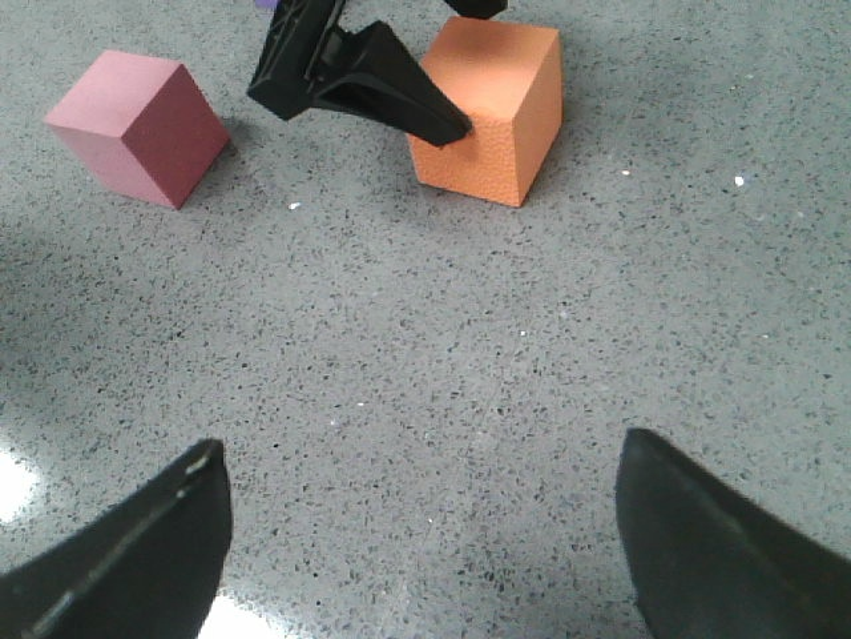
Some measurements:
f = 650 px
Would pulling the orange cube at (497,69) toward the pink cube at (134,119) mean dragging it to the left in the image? yes
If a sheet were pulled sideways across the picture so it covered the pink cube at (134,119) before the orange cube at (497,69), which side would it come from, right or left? left
